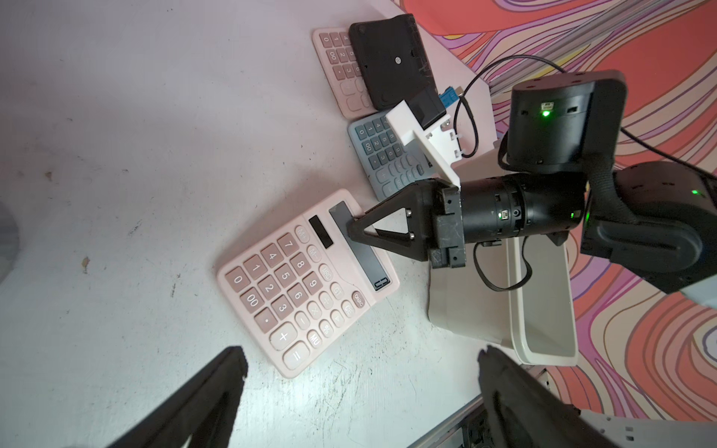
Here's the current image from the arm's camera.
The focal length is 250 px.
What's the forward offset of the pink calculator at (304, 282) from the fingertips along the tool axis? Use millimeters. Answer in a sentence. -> The pink calculator at (304, 282) lies ahead of the gripper tips, along the gripper axis, by 130 millimeters.
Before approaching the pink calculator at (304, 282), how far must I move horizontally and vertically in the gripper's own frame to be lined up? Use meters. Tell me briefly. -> Shift 0.053 meters to the left and 0.073 meters down.
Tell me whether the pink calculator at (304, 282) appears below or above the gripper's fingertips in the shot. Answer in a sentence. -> The pink calculator at (304, 282) appears above the gripper's fingertips in the shot.
